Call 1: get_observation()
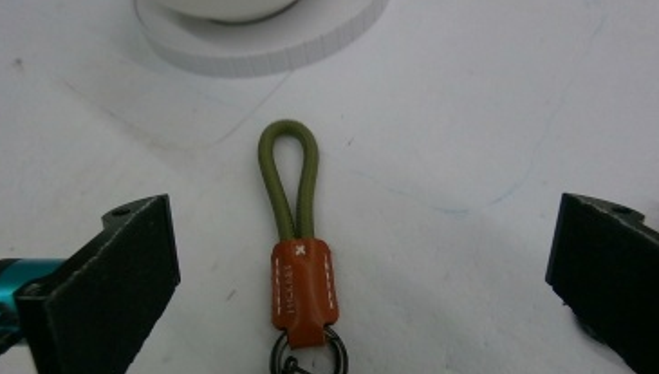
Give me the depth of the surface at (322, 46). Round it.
About 8 in
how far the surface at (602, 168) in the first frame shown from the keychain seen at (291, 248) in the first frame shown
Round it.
About 5 in
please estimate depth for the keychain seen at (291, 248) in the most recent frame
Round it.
About 6 in
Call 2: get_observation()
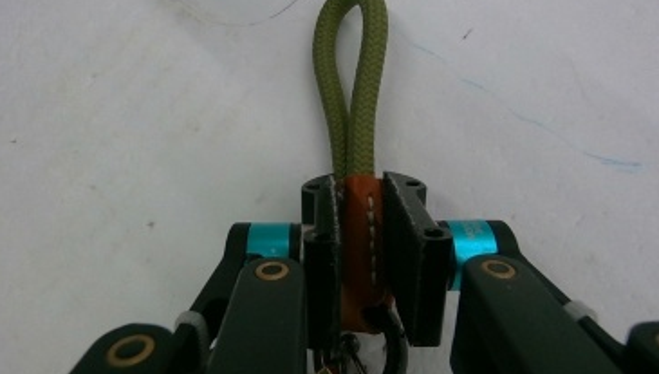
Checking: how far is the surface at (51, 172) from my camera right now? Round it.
About 5 in
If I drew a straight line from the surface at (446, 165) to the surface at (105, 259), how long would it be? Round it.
About 4 in
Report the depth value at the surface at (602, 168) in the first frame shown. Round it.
About 7 in
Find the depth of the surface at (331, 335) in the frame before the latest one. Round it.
About 6 in
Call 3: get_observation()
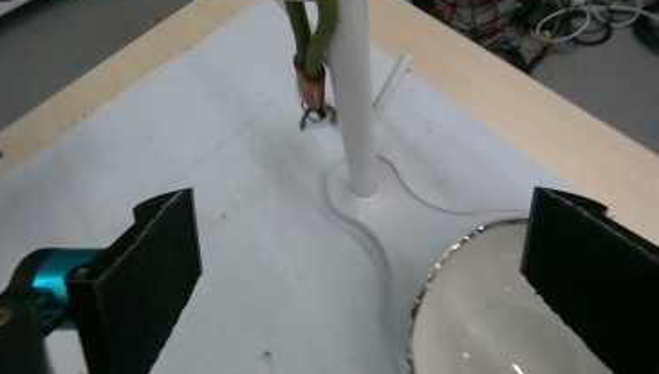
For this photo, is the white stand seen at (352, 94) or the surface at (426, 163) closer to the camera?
The white stand seen at (352, 94)
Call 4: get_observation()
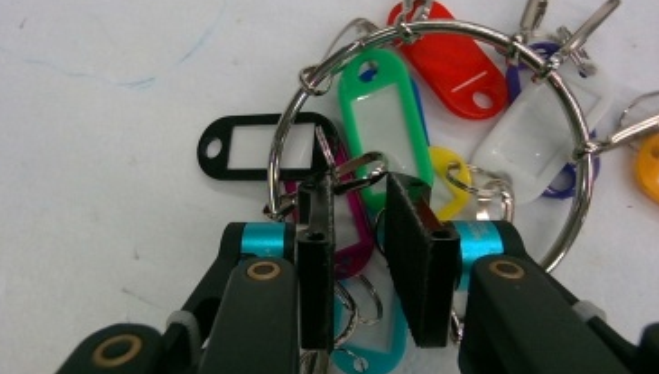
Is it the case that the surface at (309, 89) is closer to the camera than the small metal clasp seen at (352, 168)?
No
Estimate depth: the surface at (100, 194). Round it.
About 5 in
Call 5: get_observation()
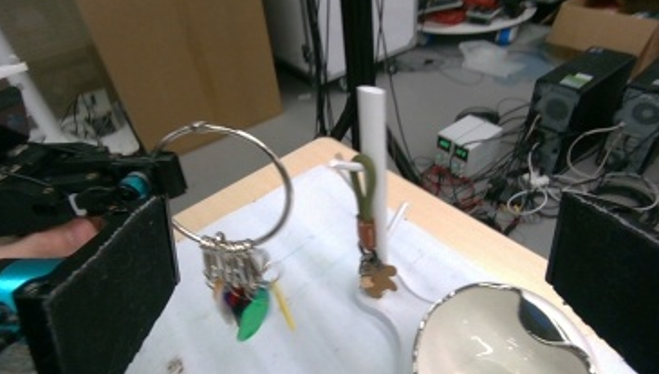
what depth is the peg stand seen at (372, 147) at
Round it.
About 13 in
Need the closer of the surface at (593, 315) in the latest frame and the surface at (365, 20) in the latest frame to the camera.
The surface at (593, 315) in the latest frame
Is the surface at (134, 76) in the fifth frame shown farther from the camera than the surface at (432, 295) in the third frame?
Yes
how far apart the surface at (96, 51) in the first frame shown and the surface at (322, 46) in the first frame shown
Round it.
About 6 in
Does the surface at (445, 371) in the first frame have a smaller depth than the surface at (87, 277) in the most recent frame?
No
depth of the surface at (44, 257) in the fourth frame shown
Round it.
About 5 in
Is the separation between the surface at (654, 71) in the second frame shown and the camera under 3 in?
No
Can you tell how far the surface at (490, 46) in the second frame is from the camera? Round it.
About 5 in
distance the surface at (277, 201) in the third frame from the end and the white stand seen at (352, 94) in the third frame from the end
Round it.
About 6 in
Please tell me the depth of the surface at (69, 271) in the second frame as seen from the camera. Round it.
About 5 in
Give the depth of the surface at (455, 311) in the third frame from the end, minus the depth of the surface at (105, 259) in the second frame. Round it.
4 in
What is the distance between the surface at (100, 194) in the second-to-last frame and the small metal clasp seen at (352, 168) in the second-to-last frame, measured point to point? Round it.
About 4 in
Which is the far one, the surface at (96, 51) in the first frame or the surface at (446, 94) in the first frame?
The surface at (96, 51) in the first frame
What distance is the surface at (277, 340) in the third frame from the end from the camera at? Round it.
About 11 in
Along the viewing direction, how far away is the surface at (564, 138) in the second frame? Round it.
About 5 in
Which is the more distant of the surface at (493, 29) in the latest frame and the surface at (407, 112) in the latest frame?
The surface at (493, 29) in the latest frame
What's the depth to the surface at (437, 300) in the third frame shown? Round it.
About 8 in
